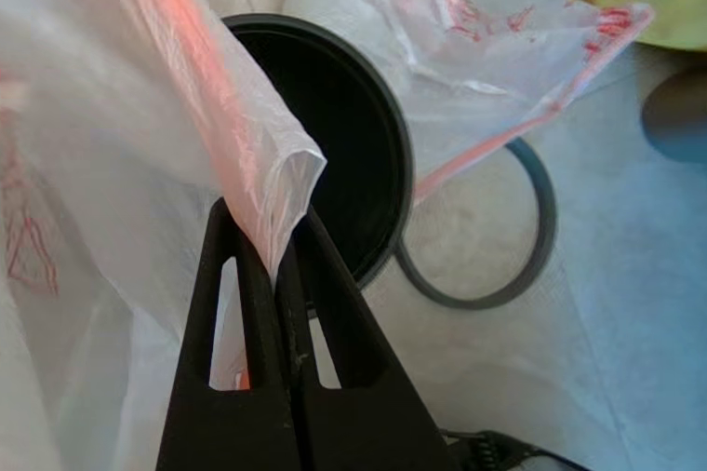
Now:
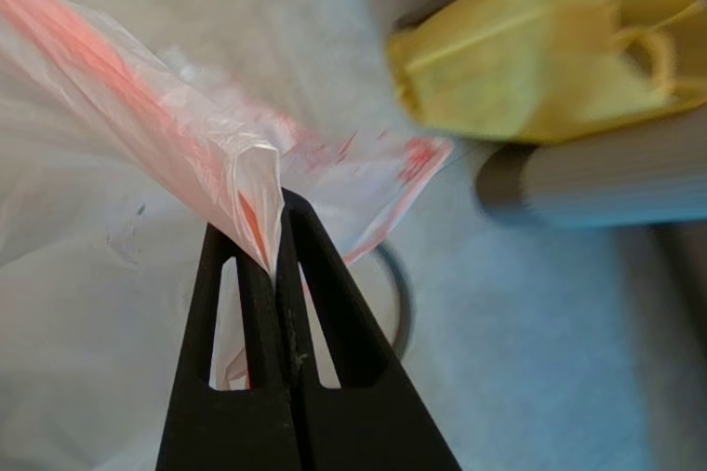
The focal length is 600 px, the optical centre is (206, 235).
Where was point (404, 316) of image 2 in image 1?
[543, 235]
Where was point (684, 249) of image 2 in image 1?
out of view
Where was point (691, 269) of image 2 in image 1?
out of view
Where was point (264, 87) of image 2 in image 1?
out of view
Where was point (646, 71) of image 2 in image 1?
out of view
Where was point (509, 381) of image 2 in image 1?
[652, 327]
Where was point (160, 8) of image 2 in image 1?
out of view
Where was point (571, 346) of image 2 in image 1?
out of view
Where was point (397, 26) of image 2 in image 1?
out of view
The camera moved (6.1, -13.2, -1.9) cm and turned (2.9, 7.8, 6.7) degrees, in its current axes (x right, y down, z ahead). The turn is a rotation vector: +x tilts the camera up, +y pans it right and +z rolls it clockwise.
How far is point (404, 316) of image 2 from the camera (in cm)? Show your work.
Match in image 1: (543, 235)
Lens distortion: small
Corrected for the turn = (543, 235) rotated by (-2.9, -7.8, -6.7) degrees = (442, 232)
Shift in y = 232 - 316 = -84 px
Pixels from centre = 232 - 235 = -3 px
Depth = (focal length * move down - pixels from centre * move ahead) / shift = (600 * (-13.2) - (-3) * (-1.9)) / (-84) = (-7920 - 5.7) / (-84) = -7925.7 / (-84) = 94.4 cm
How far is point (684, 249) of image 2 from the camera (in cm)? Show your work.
Match in image 1: out of view, so can't triangulate
Depth: about 112.3 cm
